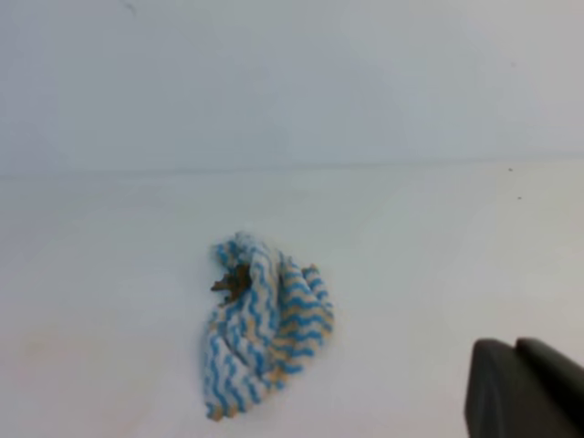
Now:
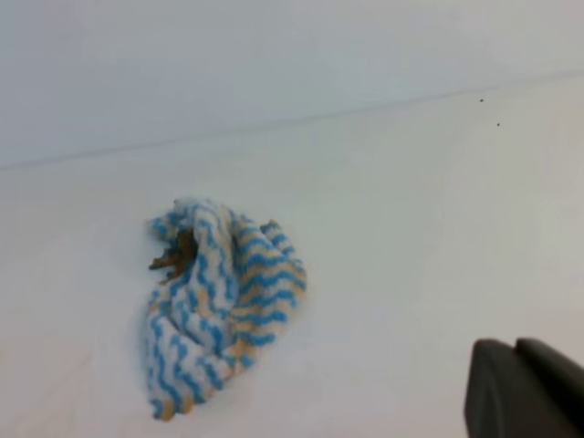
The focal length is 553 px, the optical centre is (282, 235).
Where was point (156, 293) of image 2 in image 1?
[215, 314]
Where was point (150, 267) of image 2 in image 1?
[211, 289]
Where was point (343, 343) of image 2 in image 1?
[355, 382]
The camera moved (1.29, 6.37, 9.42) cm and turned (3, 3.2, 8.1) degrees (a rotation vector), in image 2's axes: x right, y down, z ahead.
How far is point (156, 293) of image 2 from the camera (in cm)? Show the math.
Match in image 1: (215, 314)
Lens distortion: small
Corrected for the turn = (215, 314) rotated by (-3, -3.2, -8.1) degrees = (197, 355)
Shift in y = 355 - 293 = 62 px
Pixels from centre = 355 - 235 = 120 px
Depth = (focal length * move down - pixels from centre * move ahead) / shift = (553 * 6.37 - 120 * 9.42) / 62 = (3522.61 - 1130.4) / 62 = 2392.21 / 62 = 38.6 cm
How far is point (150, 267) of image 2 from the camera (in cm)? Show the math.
Match in image 1: (211, 289)
Lens distortion: small
Corrected for the turn = (211, 289) rotated by (-3, -3.2, -8.1) degrees = (189, 331)
Shift in y = 331 - 267 = 64 px
Pixels from centre = 331 - 235 = 96 px
Depth = (focal length * move down - pixels from centre * move ahead) / shift = (553 * 6.37 - 96 * 9.42) / 64 = (3522.61 - 904.32) / 64 = 2618.29 / 64 = 40.9 cm
